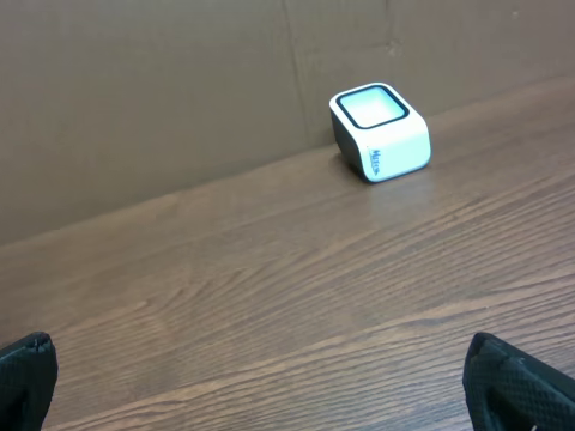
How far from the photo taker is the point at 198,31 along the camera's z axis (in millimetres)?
534

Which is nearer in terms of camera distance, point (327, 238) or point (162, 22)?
point (327, 238)

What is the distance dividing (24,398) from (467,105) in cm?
70.2

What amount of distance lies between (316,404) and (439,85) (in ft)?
1.798

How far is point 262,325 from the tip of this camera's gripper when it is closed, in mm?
245

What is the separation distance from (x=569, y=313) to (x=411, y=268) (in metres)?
0.113

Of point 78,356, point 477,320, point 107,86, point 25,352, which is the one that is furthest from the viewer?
point 107,86

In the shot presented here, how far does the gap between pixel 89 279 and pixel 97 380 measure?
0.554 ft

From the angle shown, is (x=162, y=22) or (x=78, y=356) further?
(x=162, y=22)

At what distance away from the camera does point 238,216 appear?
0.505 m

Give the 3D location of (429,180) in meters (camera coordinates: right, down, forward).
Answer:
(0.168, -0.042, 0.479)

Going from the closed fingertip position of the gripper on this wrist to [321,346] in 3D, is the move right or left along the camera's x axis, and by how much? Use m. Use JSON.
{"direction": "right", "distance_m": 0.035}

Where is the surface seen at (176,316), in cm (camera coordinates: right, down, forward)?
(-10.6, 9.7, 36.3)

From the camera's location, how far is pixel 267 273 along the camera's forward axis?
1.279ft

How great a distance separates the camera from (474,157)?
0.501 metres

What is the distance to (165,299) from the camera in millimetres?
387

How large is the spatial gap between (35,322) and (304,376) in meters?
0.309

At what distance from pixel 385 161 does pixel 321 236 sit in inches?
5.36

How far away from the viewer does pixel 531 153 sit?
48.0cm

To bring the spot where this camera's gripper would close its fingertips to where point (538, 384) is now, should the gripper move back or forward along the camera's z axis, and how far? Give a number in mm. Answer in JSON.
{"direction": "back", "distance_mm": 23}

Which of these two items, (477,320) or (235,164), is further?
(235,164)

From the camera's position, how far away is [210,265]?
0.422 meters

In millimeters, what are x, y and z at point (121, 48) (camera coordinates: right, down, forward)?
(-232, -234, 524)

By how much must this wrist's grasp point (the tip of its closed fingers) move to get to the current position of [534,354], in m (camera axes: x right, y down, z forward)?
(0.169, 0.057, 0.170)

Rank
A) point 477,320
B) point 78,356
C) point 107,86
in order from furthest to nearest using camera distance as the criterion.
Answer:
1. point 107,86
2. point 78,356
3. point 477,320

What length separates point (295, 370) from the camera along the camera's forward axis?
28.7cm

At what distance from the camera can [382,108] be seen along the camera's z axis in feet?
1.675
